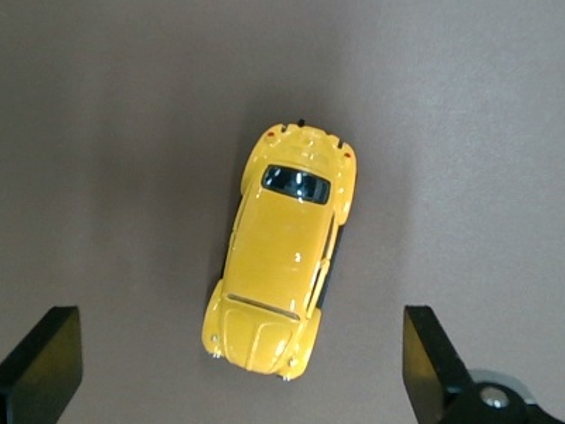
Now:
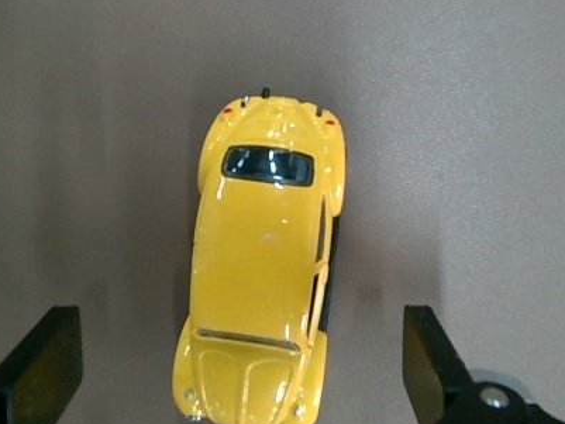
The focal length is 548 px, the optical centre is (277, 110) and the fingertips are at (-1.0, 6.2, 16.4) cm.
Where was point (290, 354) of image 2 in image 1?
[292, 321]
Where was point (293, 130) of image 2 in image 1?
[318, 158]
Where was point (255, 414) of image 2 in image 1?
[260, 360]
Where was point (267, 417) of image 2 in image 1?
[268, 364]
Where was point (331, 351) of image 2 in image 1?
[323, 324]
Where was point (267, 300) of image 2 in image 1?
[280, 281]
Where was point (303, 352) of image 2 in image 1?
[302, 322]
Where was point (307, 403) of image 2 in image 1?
[299, 358]
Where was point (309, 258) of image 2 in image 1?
[316, 256]
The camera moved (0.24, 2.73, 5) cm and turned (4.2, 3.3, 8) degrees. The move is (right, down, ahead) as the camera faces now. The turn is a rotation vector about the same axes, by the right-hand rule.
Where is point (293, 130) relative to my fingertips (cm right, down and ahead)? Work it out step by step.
Same point in image 1: (318, 158)
Lens distortion: small
With the camera's turn undone = (318, 158) rotated by (-4.2, -3.3, -8) degrees = (296, 194)
Disparity in y = 194 − 130 = 64 px
Pixels from centre = 194 − 110 = 84 px
Depth = (focal length × move down − pixels from centre × move ahead) ÷ disparity = (548 × 2.73 − 84 × 5) ÷ 64 = (1496.04 − 420) ÷ 64 = 1076.04 ÷ 64 = 16.8 cm
Right of the camera = (x − centre x) × depth ÷ focal length = (293 − 277) × 16.8 ÷ 548 = 0.5 cm
Down from the camera = (y − centre y) × depth ÷ focal length = (130 − 110) × 16.8 ÷ 548 = 0.6 cm
From the fingertips = (right, down, depth) − fingertips = (0.5, 0.6, 16.8) − (-1.0, 6.2, 16.4) = (1.5, -5.6, 0.4) cm
Would the fingertips close on that exact spot? no
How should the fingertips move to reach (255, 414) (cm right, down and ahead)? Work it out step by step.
Same point in image 1: (260, 360)
Lens distortion: small
With the camera's turn undone = (260, 360) rotated by (-4.2, -3.3, -8) degrees = (266, 413)
Disparity in x = 266 − 255 = 11 px
Pixels from centre = 266 − 277 = -11 px
Depth = (focal length × move right − pixels from centre × move ahead) ÷ disparity = (548 × 0.24 − (-11) × 5) ÷ 11 = (131.52 − (-55)) ÷ 11 = 186.52 ÷ 11 = 17.0 cm
Right of the camera = (x − centre x) × depth ÷ focal length = (255 − 277) × 17.0 ÷ 548 = -0.7 cm
Down from the camera = (y − centre y) × depth ÷ focal length = (414 − 110) × 17.0 ÷ 548 = 9.4 cm
From the fingertips = (right, down, depth) − fingertips = (-0.7, 9.4, 17.0) − (-1.0, 6.2, 16.4) = (0.3, 3.2, 0.6) cm
Would the fingertips close on that exact spot? no
